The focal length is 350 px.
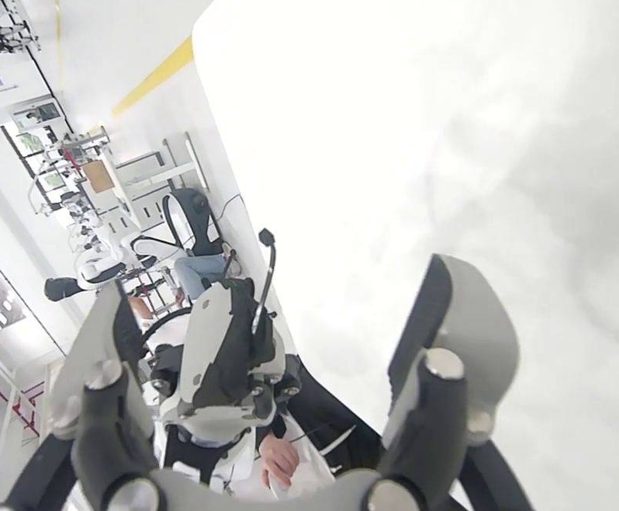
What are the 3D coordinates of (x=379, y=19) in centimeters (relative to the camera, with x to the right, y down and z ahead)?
(4.1, -14.6, 22.5)

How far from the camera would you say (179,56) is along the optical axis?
2097 millimetres

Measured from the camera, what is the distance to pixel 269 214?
473 millimetres

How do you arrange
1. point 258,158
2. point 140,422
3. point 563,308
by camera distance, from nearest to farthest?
point 140,422
point 563,308
point 258,158

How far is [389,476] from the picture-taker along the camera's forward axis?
0.209ft

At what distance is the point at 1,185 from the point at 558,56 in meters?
7.06

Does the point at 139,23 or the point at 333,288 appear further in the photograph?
the point at 139,23

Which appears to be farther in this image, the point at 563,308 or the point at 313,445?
the point at 313,445

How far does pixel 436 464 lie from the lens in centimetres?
6.5

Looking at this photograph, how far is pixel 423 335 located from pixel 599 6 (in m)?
0.16

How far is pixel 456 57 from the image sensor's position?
20.1 cm

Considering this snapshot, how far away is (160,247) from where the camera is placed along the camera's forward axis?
2880mm

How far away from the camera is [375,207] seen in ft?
0.99

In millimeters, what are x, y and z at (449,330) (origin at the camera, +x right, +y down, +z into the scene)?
(31, 17, 82)

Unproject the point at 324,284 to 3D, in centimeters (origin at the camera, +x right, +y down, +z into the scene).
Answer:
(1.5, 3.7, 43.4)

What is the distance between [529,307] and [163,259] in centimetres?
307.0

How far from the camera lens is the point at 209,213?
9.476 ft

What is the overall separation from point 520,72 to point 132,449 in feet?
0.72

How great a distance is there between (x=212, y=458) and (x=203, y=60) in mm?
438

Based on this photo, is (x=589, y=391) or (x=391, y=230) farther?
(x=391, y=230)

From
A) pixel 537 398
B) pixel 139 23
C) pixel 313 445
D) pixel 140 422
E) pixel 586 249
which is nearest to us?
pixel 140 422

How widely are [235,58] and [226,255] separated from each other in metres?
2.63

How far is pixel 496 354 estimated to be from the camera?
3.18 inches
